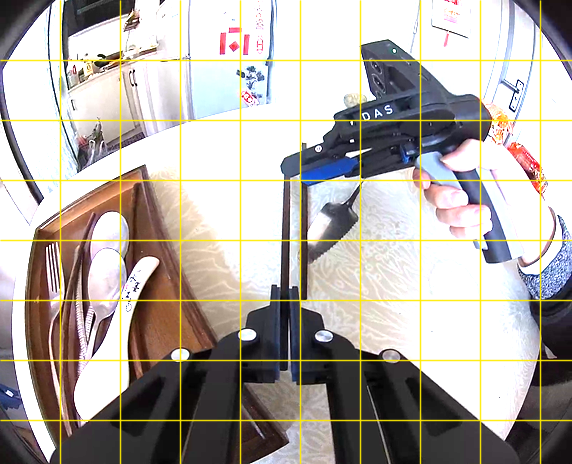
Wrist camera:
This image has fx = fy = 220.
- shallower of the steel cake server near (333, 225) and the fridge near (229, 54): steel cake server
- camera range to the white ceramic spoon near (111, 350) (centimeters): 9.0
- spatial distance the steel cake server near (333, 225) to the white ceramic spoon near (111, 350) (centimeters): 20.2
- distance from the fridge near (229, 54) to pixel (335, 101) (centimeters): 50.5
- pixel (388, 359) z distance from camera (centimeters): 6.0
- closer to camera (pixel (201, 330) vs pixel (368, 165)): pixel (201, 330)
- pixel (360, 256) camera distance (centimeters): 17.8
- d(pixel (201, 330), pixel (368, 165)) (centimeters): 18.4
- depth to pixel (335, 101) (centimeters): 47.2
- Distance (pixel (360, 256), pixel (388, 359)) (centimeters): 12.5
